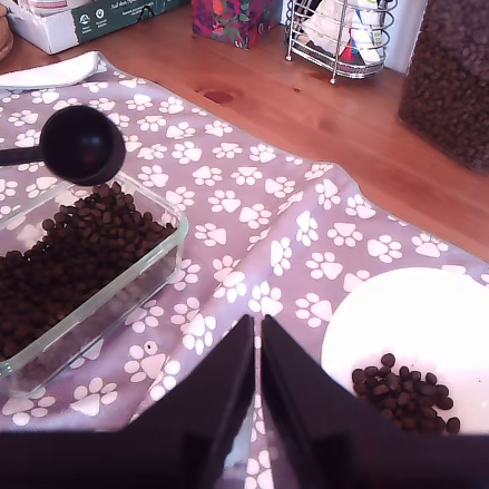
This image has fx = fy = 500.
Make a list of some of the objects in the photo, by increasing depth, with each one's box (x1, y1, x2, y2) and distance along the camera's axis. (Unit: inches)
1. brown kibble piece: [446, 417, 460, 434], 12.5 in
2. brown kibble piece: [437, 397, 453, 410], 12.8 in
3. brown kibble piece: [352, 369, 365, 383], 13.3 in

